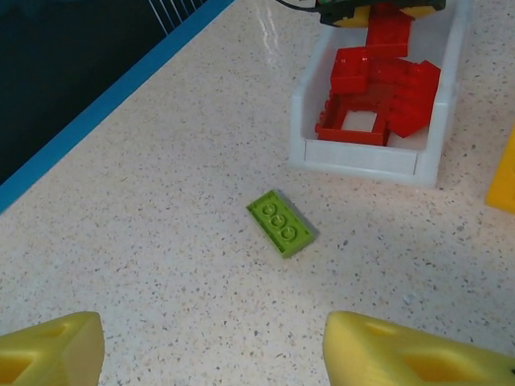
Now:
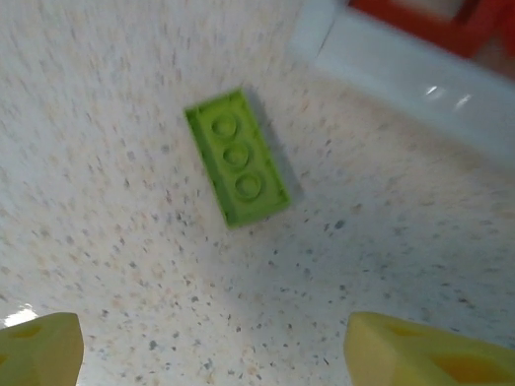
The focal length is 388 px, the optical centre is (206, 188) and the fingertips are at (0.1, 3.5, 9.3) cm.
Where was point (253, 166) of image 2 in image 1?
[288, 224]
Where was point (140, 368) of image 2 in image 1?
[251, 347]
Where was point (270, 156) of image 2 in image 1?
[297, 217]
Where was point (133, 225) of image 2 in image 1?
[231, 272]
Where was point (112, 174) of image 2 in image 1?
[215, 251]
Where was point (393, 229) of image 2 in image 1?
[376, 238]
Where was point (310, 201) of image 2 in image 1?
[325, 235]
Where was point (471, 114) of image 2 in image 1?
[397, 169]
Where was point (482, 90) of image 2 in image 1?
[397, 156]
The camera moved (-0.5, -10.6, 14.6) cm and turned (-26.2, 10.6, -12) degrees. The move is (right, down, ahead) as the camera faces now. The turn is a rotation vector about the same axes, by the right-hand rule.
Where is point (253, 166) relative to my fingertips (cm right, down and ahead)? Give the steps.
Match in image 1: (288, 224)
Lens distortion: small
With the camera's turn undone = (288, 224) rotated by (26.2, -10.6, 12) degrees = (227, 52)
Parallax in y = 52 - 166 = -114 px
Pixels from centre = 52 - 188 = -136 px
Depth = (focal length · move down - pixels from centre · move ahead) / parallax = (388 · (-10.6) - (-136) · 14.6) / (-114) = (-4112.8 - (-1985.6)) / (-114) = -2127.2 / (-114) = 18.7 cm
Right of the camera = (x - centre x) · depth / focal length = (253 - 206) · 18.7 / 388 = 2.3 cm
Down from the camera = (y - centre y) · depth / focal length = (166 - 188) · 18.7 / 388 = -1.1 cm
Offset = (right, down, depth) - fingertips = (2.3, -1.1, 18.7) - (0.1, 3.5, 9.3) = (2.2, -4.6, 9.4) cm
Between the fingers? no
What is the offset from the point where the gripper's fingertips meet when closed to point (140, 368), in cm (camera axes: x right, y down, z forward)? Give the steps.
Match in image 1: (251, 347)
Lens distortion: small
With the camera's turn undone = (251, 347) rotated by (26.2, -10.6, 12) degrees = (164, 160)
Parallax in y = 160 - 368 = -208 px
Pixels from centre = 160 - 188 = -28 px
Depth = (focal length · move down - pixels from centre · move ahead) / parallax = (388 · (-10.6) - (-28) · 14.6) / (-208) = (-4112.8 - (-408.8)) / (-208) = -3704 / (-208) = 17.8 cm
Right of the camera ≈ -3.1 cm
Down from the camera ≈ 8.4 cm
Offset = (right, down, depth) - fingertips = (-3.1, 8.4, 17.8) - (0.1, 3.5, 9.3) = (-3.2, 4.9, 8.5) cm
Between the fingers? no
